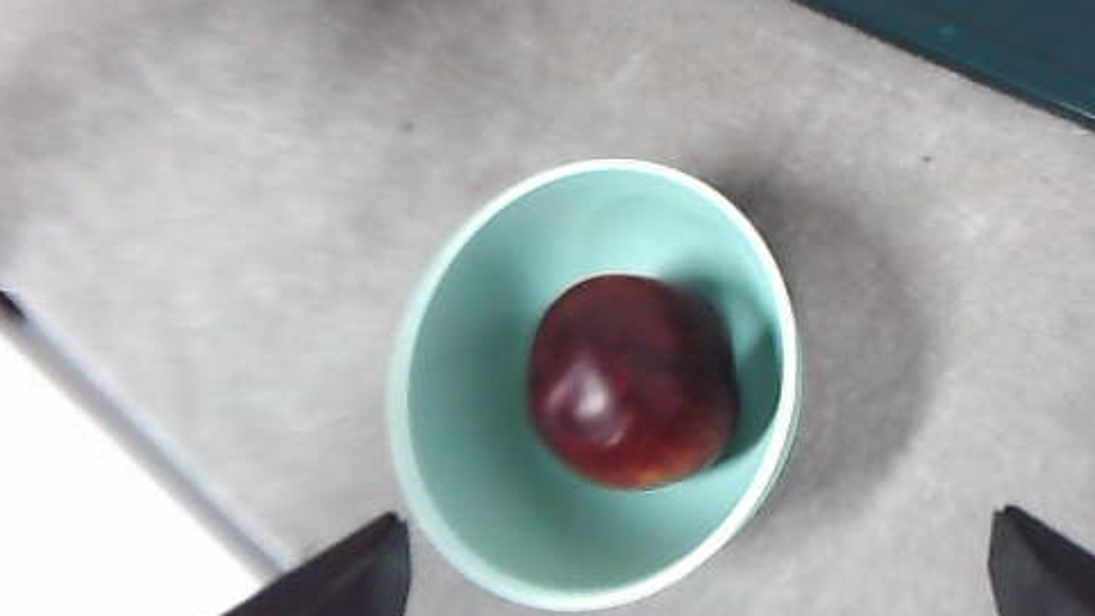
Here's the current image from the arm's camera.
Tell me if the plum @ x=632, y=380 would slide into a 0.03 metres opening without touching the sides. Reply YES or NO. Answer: NO
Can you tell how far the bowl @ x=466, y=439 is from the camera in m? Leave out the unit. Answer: 0.300
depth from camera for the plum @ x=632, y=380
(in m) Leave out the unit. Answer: 0.266
